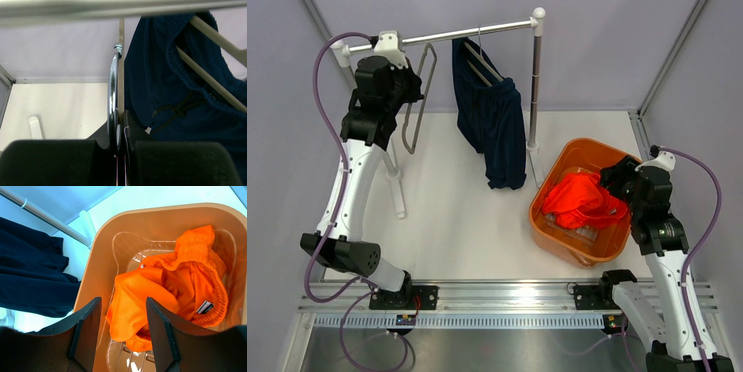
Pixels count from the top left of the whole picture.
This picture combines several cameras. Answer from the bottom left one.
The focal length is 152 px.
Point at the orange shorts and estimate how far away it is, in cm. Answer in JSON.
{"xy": [173, 283], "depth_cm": 34.5}
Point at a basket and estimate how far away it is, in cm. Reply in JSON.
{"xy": [100, 256], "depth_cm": 33.9}
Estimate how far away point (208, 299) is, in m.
0.306
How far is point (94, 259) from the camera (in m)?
0.326
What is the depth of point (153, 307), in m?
0.116
